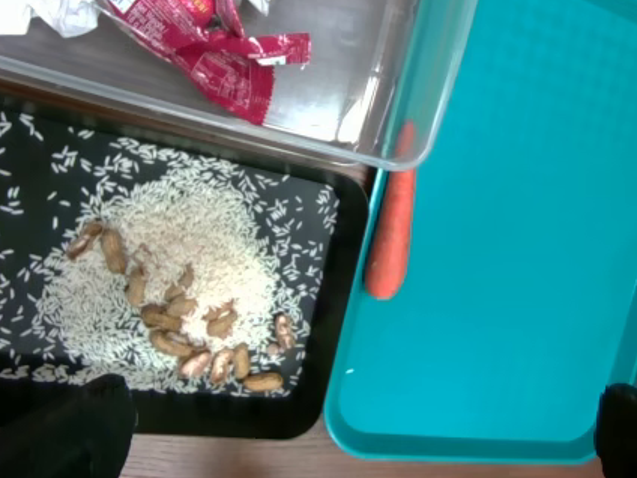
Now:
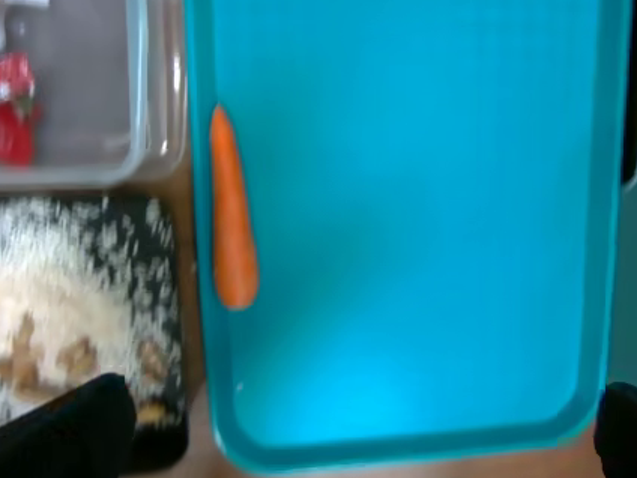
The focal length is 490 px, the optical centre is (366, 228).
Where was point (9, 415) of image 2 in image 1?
[133, 362]
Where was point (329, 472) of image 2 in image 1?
[398, 462]
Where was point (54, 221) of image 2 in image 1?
[235, 183]
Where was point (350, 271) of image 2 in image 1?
[465, 286]
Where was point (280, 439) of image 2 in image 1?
[367, 425]
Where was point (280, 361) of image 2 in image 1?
[388, 354]
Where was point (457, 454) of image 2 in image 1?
[506, 460]
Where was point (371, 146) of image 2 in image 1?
[508, 185]
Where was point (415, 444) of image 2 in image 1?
[474, 446]
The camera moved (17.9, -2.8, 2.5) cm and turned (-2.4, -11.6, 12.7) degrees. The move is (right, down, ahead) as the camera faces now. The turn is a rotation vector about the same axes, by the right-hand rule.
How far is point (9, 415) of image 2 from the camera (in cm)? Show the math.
Match in image 1: (133, 362)
Lens distortion: small
Without the rotation = (133, 362) rotated by (2.4, 11.6, -12.7) degrees = (276, 366)
Parallax in x = 276 - 9 = 267 px
Pixels from centre = 276 - 366 = -90 px
Depth = (focal length × move right - pixels from centre × move ahead) / parallax = (490 × 17.9 - (-90) × 2.5) / 267 = (8771 - (-225)) / 267 = 8996 / 267 = 33.7 cm
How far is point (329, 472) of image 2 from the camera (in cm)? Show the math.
Match in image 1: (398, 462)
Lens distortion: small
Without the rotation = (398, 462) rotated by (2.4, 11.6, -12.7) degrees = (549, 423)
Parallax in x = 549 - 329 = 220 px
Pixels from centre = 549 - 366 = 183 px
Depth = (focal length × move right - pixels from centre × move ahead) / parallax = (490 × 17.9 - 183 × 2.5) / 220 = (8771 - 457.5) / 220 = 8313.5 / 220 = 37.8 cm
